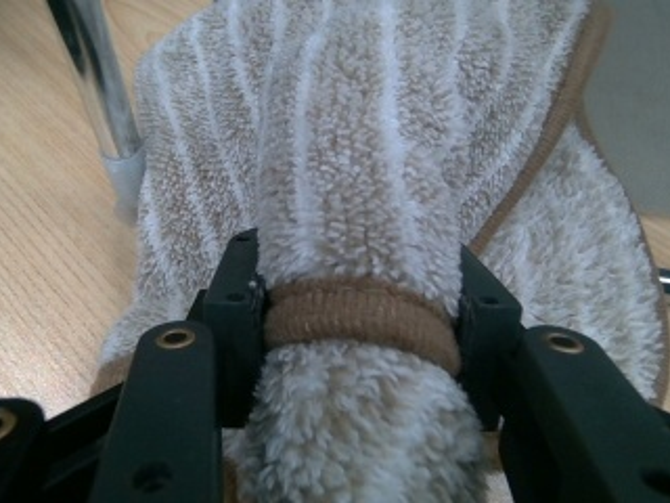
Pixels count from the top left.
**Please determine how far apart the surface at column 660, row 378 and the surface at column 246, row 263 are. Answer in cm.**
About 8.8 centimeters.

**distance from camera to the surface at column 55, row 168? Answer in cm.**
About 13.8 centimeters.

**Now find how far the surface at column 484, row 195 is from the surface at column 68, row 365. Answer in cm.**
About 10.8 centimeters.

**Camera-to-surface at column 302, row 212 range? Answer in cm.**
About 8.4 centimeters.

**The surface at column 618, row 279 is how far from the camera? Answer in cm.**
About 10.5 centimeters.

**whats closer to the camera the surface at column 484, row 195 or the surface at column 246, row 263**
The surface at column 246, row 263.

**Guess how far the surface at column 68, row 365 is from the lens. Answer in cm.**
About 10.8 centimeters.

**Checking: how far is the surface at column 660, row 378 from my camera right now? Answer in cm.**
About 9.8 centimeters.

